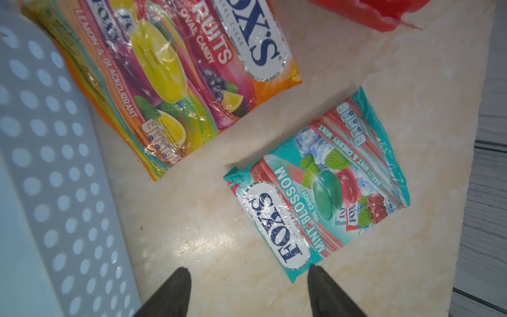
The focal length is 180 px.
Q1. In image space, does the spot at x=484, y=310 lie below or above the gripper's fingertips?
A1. Below

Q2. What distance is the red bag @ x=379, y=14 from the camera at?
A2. About 12.7 centimeters

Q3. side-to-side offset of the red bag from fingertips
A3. 9.1 centimeters to the right

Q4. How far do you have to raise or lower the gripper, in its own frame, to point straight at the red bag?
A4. 12.3 centimeters up

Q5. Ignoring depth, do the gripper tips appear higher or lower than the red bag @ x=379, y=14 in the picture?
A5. Lower

